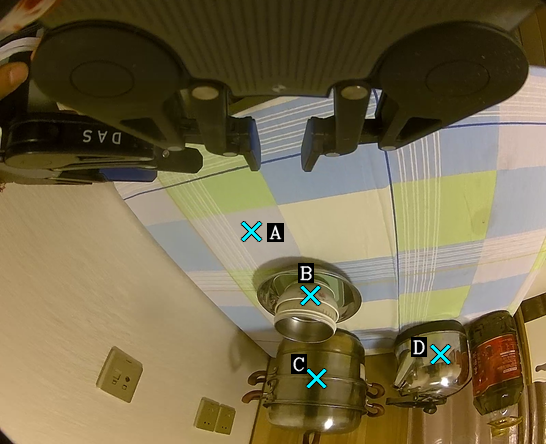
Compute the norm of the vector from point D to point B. 42.1 cm
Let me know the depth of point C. 53.3 cm
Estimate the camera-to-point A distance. 44.3 cm
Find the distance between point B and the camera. 44.0 cm
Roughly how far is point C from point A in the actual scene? 39.5 cm
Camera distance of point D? 50.1 cm
